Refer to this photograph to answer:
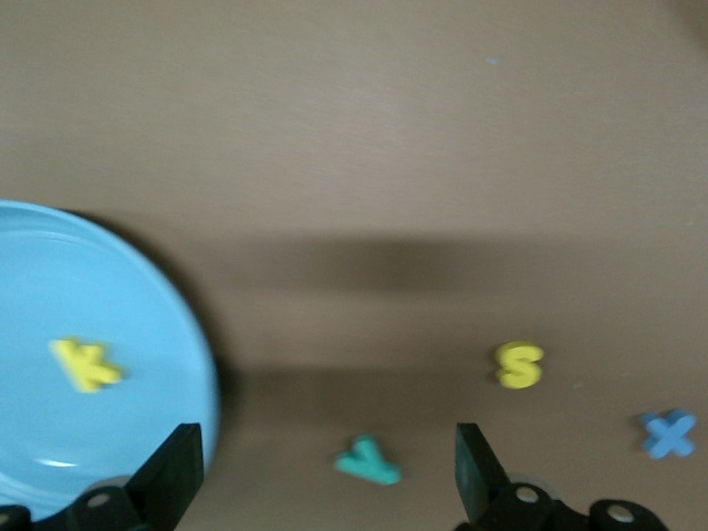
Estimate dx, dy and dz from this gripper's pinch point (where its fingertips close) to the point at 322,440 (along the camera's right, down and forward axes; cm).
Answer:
(-1.0, 3.7, 8.5)

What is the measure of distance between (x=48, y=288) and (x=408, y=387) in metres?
0.21

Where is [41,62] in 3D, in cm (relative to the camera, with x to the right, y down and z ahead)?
(-16.0, -10.5, 21.6)

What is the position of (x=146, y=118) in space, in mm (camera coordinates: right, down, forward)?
(-109, -78, 219)

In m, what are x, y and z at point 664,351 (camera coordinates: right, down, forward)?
(0.169, 0.044, 0.233)

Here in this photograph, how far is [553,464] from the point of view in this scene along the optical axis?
0.25 metres

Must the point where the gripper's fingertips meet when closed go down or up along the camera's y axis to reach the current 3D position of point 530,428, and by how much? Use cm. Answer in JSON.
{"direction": "down", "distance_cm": 2.9}

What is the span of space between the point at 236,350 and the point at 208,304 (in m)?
0.03

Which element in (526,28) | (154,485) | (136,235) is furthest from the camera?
(136,235)

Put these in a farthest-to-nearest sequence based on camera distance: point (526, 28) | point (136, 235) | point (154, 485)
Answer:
point (136, 235) → point (526, 28) → point (154, 485)

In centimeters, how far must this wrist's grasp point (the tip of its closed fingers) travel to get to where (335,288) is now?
8.6

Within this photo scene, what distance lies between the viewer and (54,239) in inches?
8.79

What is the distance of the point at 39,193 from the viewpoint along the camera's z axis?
0.749 ft

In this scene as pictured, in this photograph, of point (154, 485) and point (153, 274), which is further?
point (153, 274)

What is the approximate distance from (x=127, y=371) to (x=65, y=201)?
0.321 feet

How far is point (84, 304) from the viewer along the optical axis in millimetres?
232

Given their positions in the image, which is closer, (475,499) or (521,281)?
(475,499)

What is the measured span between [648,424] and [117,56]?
345mm

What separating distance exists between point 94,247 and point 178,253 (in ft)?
0.14

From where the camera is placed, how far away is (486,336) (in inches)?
9.27

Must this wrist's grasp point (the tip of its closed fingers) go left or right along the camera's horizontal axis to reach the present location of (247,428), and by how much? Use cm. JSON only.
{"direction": "left", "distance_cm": 5.4}

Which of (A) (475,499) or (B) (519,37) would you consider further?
(B) (519,37)

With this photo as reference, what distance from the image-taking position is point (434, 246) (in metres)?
0.23

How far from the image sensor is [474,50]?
0.684 feet

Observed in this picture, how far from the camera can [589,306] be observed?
230mm

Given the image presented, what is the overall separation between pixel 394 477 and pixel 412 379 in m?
0.06

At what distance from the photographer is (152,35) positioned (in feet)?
0.69
